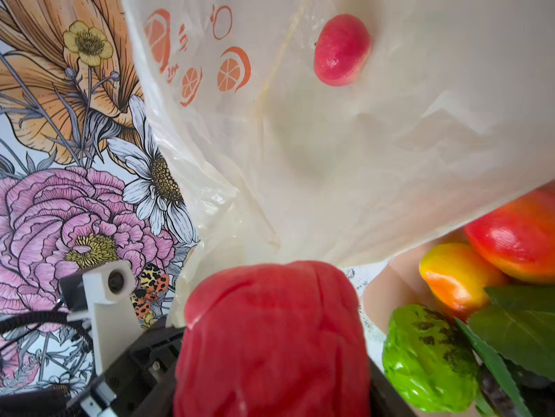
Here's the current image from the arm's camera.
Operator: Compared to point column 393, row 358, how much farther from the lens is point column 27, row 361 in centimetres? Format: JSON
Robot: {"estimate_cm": 30.1}
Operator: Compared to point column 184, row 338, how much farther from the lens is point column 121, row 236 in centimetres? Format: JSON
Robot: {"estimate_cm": 44.5}
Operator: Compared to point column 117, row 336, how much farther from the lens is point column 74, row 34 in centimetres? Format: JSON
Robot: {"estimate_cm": 19.4}
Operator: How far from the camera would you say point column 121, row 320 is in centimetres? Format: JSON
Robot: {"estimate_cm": 21.0}
